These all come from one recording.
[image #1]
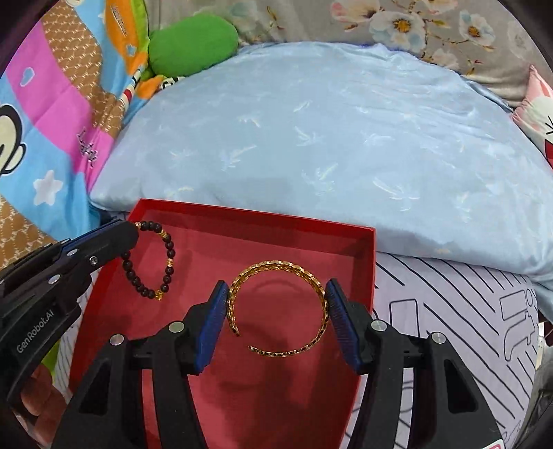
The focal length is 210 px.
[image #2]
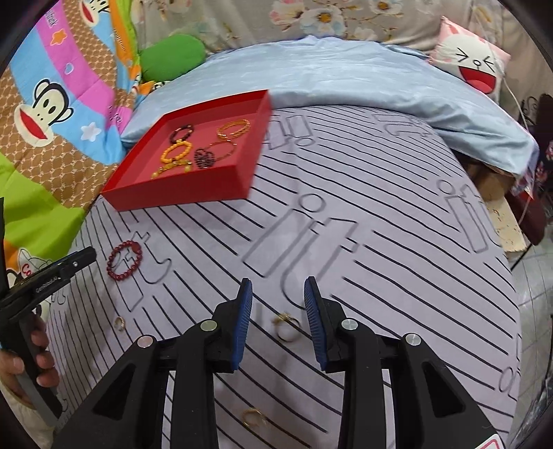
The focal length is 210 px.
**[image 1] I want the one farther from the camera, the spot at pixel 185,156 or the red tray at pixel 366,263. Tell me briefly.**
I think the spot at pixel 185,156.

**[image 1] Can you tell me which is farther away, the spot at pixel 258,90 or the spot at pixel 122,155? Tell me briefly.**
That would be the spot at pixel 258,90.

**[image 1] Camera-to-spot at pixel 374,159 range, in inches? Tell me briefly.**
Around 8.1 inches.

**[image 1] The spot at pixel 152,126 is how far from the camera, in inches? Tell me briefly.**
Around 12.8 inches.

